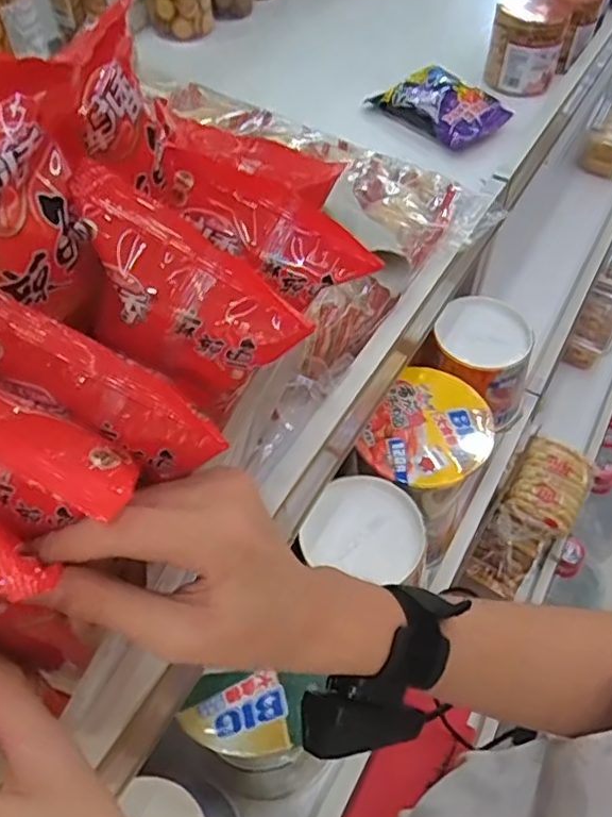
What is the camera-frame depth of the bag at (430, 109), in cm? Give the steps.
Opposite edges: (365, 102), (511, 113)
True size across the line of sight: about 19.5 cm
Apparent size = sqrt((511 - 365)^2 + (113 - 102)^2) = 146 px
Focal length: about 630 px
Depth = focal length * true size / apparent size = 630 * 19.5 / 146 = 84.1 cm
